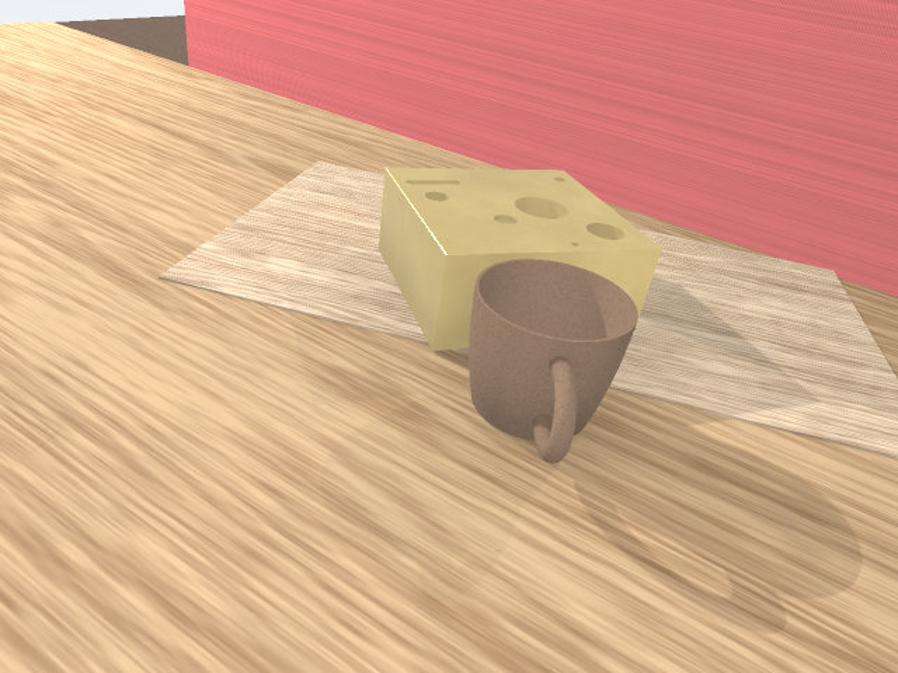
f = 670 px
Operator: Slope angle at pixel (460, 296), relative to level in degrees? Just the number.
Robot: 90
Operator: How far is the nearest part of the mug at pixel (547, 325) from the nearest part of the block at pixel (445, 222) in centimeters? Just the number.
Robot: 1.4
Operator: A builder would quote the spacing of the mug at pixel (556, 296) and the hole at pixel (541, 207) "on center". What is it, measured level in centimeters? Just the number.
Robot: 13.1
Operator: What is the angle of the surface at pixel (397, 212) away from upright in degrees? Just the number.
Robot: 0
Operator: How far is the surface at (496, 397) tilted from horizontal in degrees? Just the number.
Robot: 81
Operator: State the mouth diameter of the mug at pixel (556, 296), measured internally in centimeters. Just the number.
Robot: 8.0
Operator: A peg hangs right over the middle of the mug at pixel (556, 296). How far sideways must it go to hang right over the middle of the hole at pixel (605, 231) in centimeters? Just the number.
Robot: 11.3
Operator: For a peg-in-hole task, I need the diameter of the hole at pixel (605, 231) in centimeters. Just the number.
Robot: 2.5
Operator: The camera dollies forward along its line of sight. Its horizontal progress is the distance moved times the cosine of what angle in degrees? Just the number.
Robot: 33
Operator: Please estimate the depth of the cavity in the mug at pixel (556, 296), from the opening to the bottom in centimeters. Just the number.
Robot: 6.6
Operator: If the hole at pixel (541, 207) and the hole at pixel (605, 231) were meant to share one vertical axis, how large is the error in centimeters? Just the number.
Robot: 4.8
